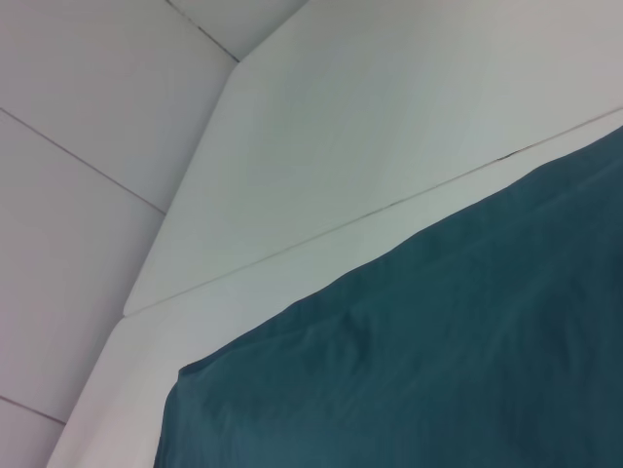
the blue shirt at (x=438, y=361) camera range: 37.5 cm
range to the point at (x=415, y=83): 59.9 cm
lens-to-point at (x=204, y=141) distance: 109.9 cm
